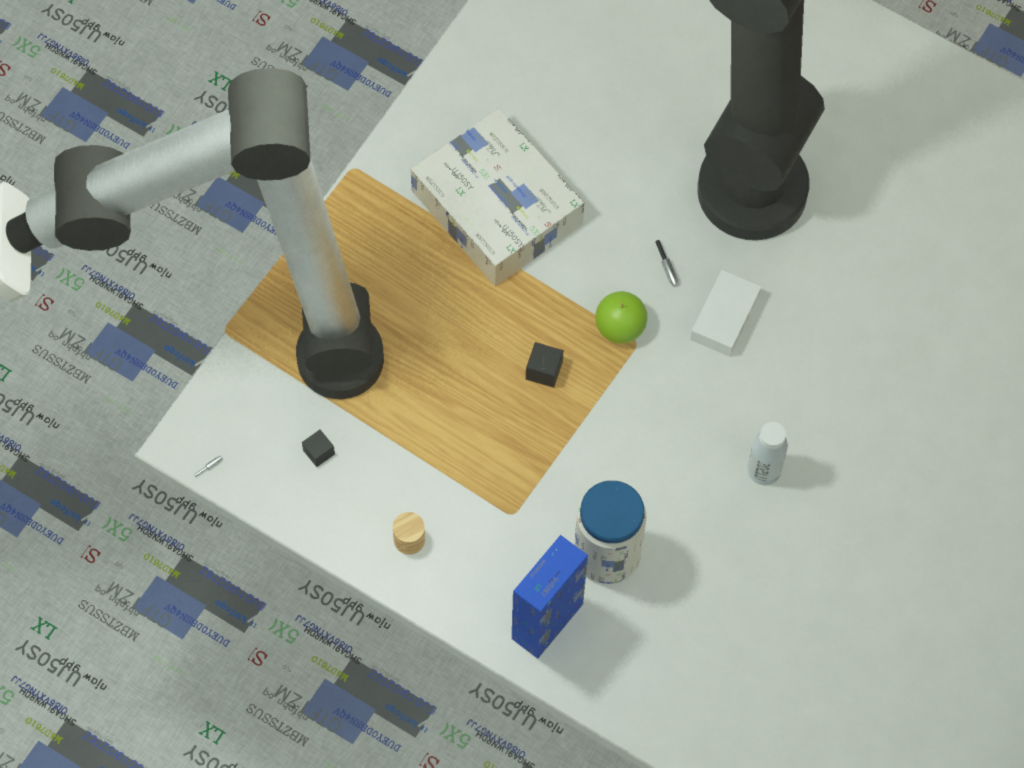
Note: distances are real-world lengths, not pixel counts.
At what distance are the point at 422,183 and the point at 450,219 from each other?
0.06 metres

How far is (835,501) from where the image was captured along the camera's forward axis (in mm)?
3531

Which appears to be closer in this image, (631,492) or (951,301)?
(631,492)

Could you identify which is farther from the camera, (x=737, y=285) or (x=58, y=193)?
(x=737, y=285)

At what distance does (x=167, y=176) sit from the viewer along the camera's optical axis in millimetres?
3084

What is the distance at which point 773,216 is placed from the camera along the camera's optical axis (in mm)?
3645

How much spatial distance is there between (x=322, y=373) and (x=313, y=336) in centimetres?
6.3

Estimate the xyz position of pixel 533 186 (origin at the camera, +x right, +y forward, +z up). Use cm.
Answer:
(2.7, 362.7, 24.8)

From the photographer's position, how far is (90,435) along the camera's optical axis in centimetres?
453.5

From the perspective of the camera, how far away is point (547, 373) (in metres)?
3.55

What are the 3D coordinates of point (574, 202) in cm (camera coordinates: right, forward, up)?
(7.8, 361.9, 22.7)

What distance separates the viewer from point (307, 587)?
4.44 metres

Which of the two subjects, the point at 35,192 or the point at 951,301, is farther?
the point at 35,192

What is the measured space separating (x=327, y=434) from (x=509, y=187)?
38.7 cm

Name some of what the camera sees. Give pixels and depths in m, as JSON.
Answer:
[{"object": "bottle", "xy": [768, 454], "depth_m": 3.456}, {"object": "plug", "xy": [667, 266], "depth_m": 3.641}]

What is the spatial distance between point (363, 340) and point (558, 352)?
252mm

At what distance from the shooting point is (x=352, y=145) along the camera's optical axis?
4743 mm

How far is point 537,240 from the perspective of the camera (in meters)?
3.61
